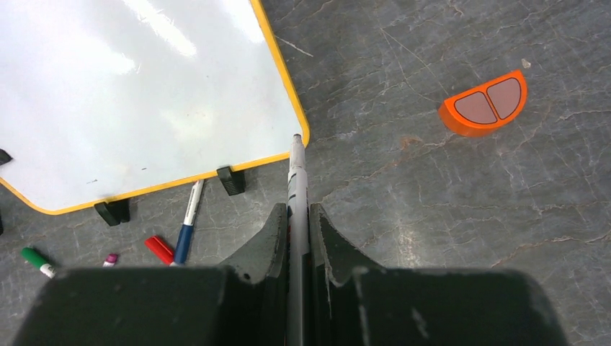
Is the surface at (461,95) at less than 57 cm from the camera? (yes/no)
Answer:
yes
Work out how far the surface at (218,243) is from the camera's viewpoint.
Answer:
33.1 cm
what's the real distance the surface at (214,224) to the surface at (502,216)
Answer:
27.8 cm
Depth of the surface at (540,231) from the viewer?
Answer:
26.2 cm
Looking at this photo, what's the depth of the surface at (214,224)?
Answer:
33.4 cm
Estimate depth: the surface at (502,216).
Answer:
27.0 cm
